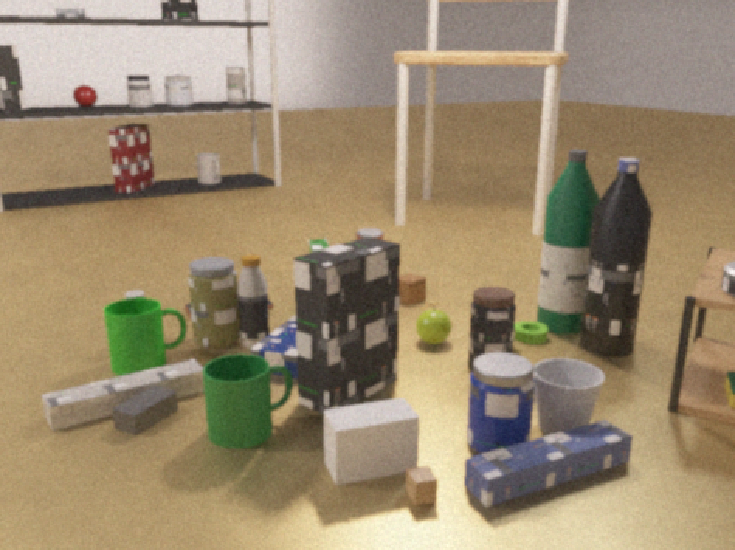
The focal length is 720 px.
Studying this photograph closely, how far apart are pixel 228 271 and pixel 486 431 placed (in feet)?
1.696

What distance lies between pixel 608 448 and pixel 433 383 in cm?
29.8

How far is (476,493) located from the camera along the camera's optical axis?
79.1 cm

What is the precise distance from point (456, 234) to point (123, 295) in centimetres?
88.4

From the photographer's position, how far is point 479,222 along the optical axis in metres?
2.064

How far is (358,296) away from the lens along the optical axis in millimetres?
965

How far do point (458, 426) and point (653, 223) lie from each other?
135.3cm

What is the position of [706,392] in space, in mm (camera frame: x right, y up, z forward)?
(482, -168, 1015)

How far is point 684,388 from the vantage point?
3.377 ft

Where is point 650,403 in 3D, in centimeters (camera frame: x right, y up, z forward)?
(39.9, -18.2, 100.7)

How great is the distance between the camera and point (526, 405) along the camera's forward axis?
85.0 centimetres

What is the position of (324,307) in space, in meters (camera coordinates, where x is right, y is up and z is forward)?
(-0.055, -0.042, 0.924)

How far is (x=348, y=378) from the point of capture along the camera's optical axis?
3.225 feet

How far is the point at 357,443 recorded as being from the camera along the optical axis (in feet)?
2.650

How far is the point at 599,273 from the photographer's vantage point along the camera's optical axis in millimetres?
1135

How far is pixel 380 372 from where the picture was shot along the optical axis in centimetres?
103.8

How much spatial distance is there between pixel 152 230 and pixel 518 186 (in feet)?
4.285
